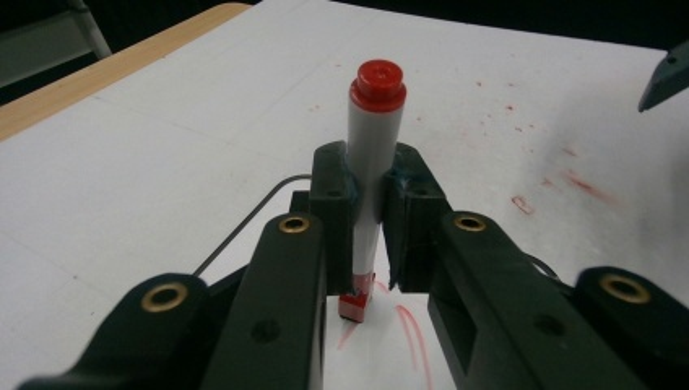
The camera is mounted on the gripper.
Operator: I'd like the distance from the camera to the spot at 655,39. No need to be exact.
Robot: 36 centimetres.
Operator: What distance is the spot at 424,164 from the camera at? No need to be exact.
Robot: 10 centimetres.
Operator: Identify whichever of the spot at 49,91 and the spot at 512,98 lies farther from the camera.
Robot: The spot at 49,91.
